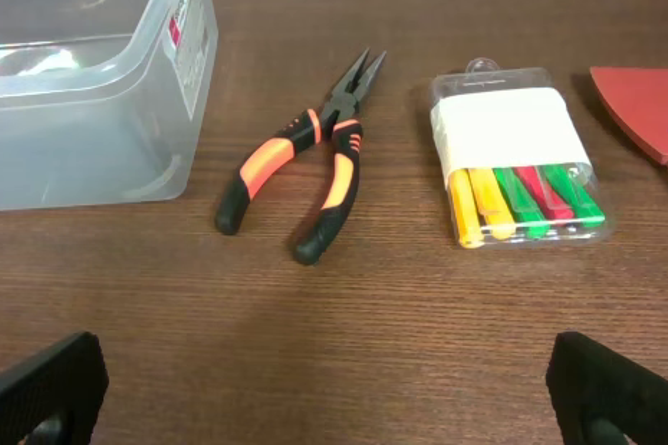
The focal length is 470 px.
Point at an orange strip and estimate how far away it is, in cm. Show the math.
Position in the image: (272, 155)
Edge pixels: (245, 183), (288, 139)
Apparent span = √((288 - 245)² + (183 - 139)²) = 62 px
Actual span ≈ 3.5 cm
Depth = focal length × actual span / apparent span = 470 × 3.5 / 62 = 26.5 cm
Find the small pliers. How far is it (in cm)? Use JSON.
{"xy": [332, 124], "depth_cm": 28.0}
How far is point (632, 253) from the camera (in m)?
0.222
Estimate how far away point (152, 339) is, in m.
0.213
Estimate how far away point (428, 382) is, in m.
0.193
